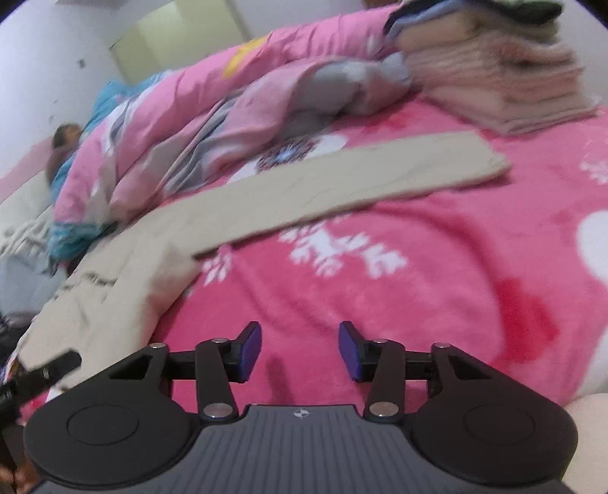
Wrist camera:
The surface at (236, 170) and the pink snowflake blanket at (436, 304) sit about 0.509 m from each other.
The distance between the lens and the surface at (521, 216) is 0.174 m.
From the look of it, the pink snowflake blanket at (436, 304) is 0.155 m from the camera.
The image puts the surface at (306, 209) at a depth of 0.292 m.
The camera's distance to the surface at (236, 170) is greater than its distance to the surface at (382, 179) by 0.279 m.
Seen from the camera, the surface at (434, 122) lies at a depth of 0.393 m.
The surface at (92, 241) is farther from the camera than the surface at (448, 109) by 0.224 m.
